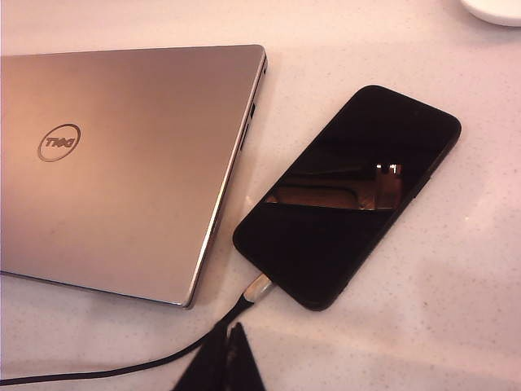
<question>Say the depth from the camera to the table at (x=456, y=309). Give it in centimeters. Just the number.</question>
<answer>20.6</answer>
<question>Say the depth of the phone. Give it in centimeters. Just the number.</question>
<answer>24.4</answer>
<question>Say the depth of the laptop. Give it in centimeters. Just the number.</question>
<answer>29.0</answer>
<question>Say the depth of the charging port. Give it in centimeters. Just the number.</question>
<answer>23.2</answer>
